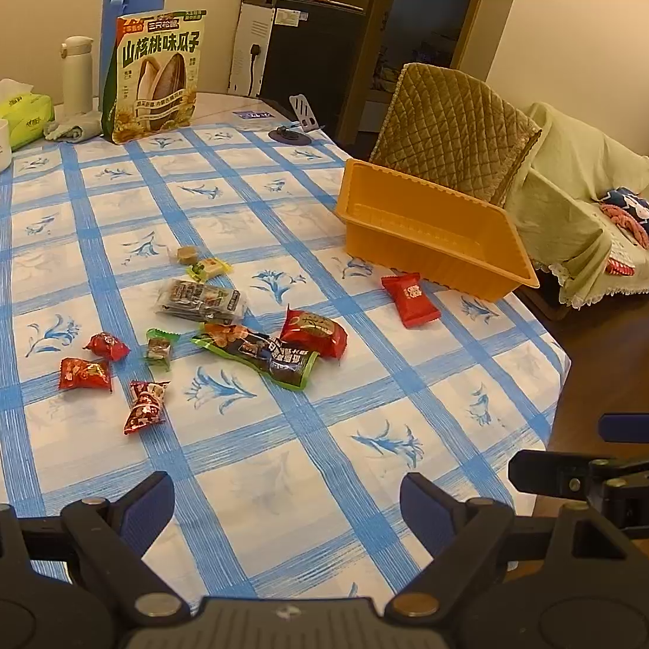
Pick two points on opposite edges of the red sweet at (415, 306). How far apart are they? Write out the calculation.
Real size ≈ 6.1 cm
Edge pixels: (399, 275), (424, 323)
Size in pixels = √((424 − 399)² + (323 − 275)²) = 54 px
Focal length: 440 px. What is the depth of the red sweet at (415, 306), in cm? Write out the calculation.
Distance = focal length × real size ÷ size in pixels = 440 × 6.1 ÷ 54 = 49.7 cm
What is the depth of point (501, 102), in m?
0.814
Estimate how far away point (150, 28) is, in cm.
53.6
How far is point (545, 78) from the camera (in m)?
1.672
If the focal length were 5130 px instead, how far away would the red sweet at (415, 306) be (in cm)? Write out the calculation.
Distance = focal length × real size ÷ size in pixels = 5130 × 6.1 ÷ 54 = 579.5 cm
